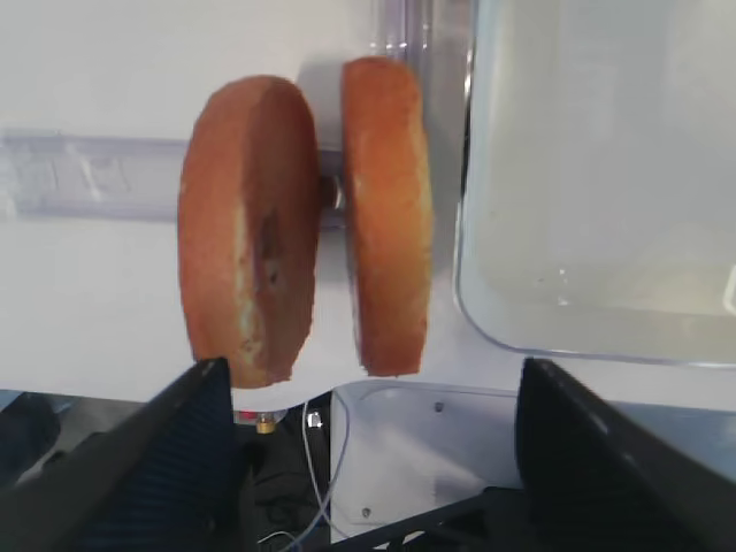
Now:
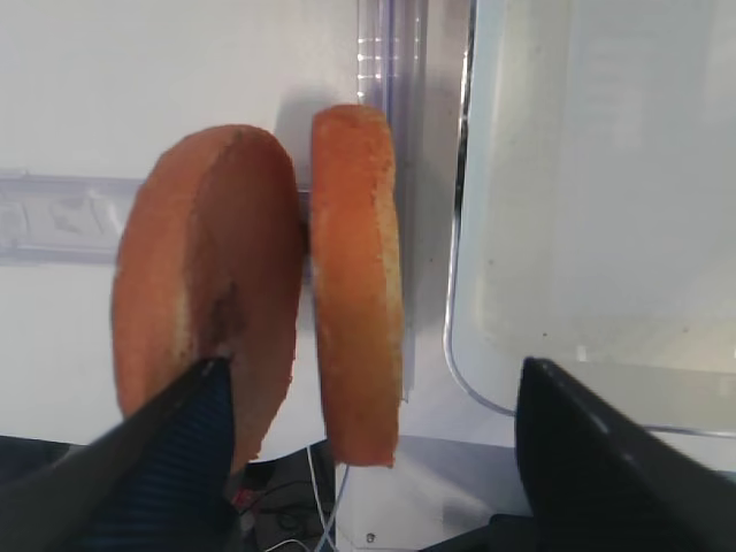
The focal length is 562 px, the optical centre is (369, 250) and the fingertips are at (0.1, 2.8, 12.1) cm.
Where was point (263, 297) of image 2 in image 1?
[294, 232]
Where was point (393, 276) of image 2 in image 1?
[425, 189]
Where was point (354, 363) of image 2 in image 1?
[392, 264]
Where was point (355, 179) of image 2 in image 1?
[389, 108]
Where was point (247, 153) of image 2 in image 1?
[281, 100]
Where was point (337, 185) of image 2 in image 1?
[372, 113]
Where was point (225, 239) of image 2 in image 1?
[268, 170]
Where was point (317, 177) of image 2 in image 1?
[353, 108]
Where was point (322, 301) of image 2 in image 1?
[364, 209]
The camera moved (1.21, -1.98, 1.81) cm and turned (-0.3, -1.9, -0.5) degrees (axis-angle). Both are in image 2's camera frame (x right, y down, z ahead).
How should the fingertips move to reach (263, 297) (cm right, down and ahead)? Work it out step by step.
In image 1: (294, 232)
Lens distortion: small
Corrected for the turn = (294, 232) rotated by (0.3, 1.9, 0.5) degrees = (313, 229)
Parallax in y = 229 − 297 = -68 px
Pixels from centre = 229 − 250 = -21 px
Depth = (focal length × move down − pixels from centre × move ahead) ÷ parallax = (562 × (-1.98) − (-21) × 1.81) ÷ (-68) = (-1112.76 − (-38.01)) ÷ (-68) = -1074.75 ÷ (-68) = 15.8 cm
Right of the camera = (x − centre x) × depth ÷ focal length = (263 − 369) × 15.8 ÷ 562 = -3.0 cm
Down from the camera = (y − centre y) × depth ÷ focal length = (297 − 250) × 15.8 ÷ 562 = 1.3 cm
Offset = (right, down, depth) − fingertips = (-3.0, 1.3, 15.8) − (0.1, 2.8, 12.1) = (-3.1, -1.5, 3.7) cm
Between the fingers? no
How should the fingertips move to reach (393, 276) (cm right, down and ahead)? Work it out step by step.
In image 1: (425, 189)
Lens distortion: small
Corrected for the turn = (425, 189) rotated by (0.3, 1.9, 0.5) degrees = (444, 186)
Parallax in y = 186 − 276 = -90 px
Pixels from centre = 186 − 250 = -64 px
Depth = (focal length × move down − pixels from centre × move ahead) ÷ parallax = (562 × (-1.98) − (-64) × 1.81) ÷ (-90) = (-1112.76 − (-115.84)) ÷ (-90) = -996.92 ÷ (-90) = 11.1 cm
Right of the camera = (x − centre x) × depth ÷ focal length = (393 − 369) × 11.1 ÷ 562 = 0.5 cm
Down from the camera = (y − centre y) × depth ÷ focal length = (276 − 250) × 11.1 ÷ 562 = 0.5 cm
Offset = (right, down, depth) − fingertips = (0.5, 0.5, 11.1) − (0.1, 2.8, 12.1) = (0.4, -2.3, -1.0) cm
Between the fingers? no
